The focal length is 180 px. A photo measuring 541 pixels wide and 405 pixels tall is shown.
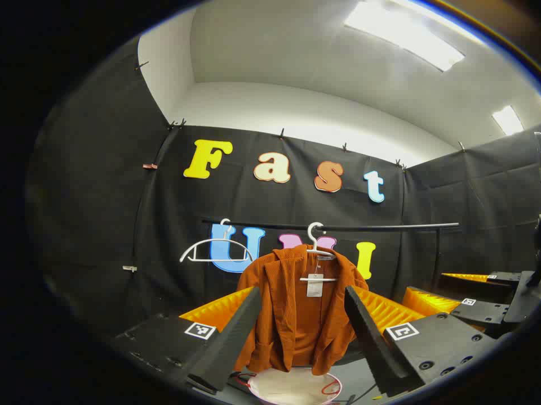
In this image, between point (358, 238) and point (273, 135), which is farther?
point (273, 135)

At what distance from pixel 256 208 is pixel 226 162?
0.396 metres

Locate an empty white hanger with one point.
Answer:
[215,251]

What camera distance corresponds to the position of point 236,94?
1.873 meters

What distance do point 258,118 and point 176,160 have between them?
1066mm

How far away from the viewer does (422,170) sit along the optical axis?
2.812 feet

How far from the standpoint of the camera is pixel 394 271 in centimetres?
93.3

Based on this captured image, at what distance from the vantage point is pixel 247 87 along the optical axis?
1934mm

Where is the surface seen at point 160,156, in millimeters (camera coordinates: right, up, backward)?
(-818, 378, -1106)

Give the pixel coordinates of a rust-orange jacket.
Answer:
(295, 309)

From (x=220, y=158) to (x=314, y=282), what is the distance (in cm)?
98.6

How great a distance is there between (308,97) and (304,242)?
205.7 cm

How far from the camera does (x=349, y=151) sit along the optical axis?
1227mm

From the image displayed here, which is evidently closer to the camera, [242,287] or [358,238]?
[242,287]

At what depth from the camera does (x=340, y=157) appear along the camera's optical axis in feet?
3.941

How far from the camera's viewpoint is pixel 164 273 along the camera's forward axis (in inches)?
35.23

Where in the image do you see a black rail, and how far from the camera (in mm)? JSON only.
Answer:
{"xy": [372, 228], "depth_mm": 403}

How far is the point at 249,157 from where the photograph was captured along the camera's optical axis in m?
1.151

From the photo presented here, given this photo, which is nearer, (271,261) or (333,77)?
(271,261)

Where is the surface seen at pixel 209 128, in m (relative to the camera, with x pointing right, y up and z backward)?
(-0.486, 0.625, -1.211)
